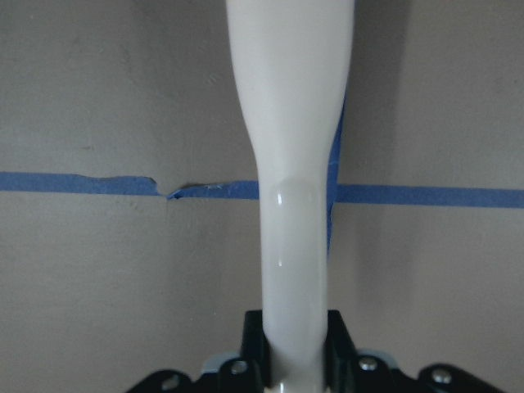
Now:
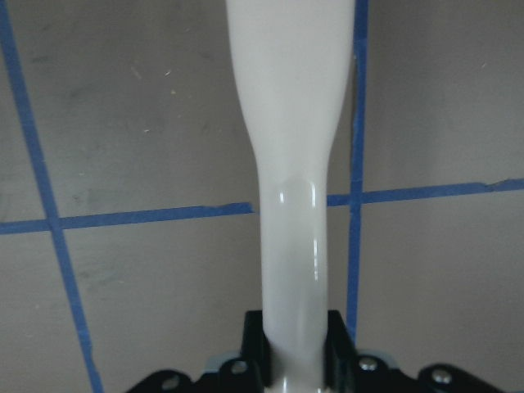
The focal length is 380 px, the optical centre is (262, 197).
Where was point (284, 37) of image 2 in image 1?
moved
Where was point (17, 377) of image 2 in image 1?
out of view
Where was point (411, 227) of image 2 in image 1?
[411, 249]
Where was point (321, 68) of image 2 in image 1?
moved
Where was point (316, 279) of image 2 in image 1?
moved
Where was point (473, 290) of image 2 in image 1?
[496, 354]
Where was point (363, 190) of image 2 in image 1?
[339, 180]
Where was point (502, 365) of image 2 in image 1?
out of view
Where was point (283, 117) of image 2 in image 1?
moved
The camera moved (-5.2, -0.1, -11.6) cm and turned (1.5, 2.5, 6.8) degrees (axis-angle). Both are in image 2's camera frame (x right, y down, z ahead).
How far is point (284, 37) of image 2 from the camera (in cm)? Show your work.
In image 1: it moved, so can't triangulate
Depth ≈ 11.8 cm
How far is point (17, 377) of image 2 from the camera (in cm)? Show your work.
In image 1: out of view, so can't triangulate
Depth ≈ 34.2 cm
